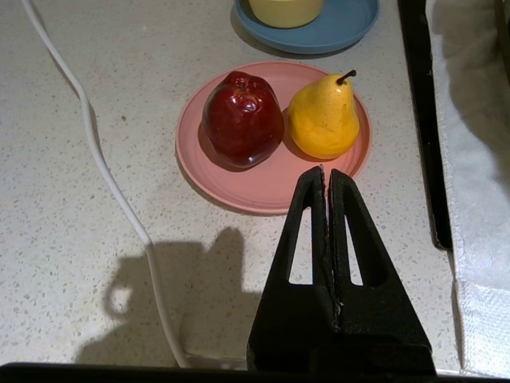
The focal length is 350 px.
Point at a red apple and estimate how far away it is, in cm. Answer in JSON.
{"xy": [243, 126], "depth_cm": 29.6}
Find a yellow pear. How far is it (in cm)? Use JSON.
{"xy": [321, 109], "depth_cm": 30.4}
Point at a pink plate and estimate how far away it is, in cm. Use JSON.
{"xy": [255, 189], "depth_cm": 34.4}
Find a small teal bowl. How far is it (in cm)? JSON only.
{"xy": [345, 20], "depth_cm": 47.6}
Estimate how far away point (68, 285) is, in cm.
30.0
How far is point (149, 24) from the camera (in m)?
0.476
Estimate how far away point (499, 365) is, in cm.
26.5
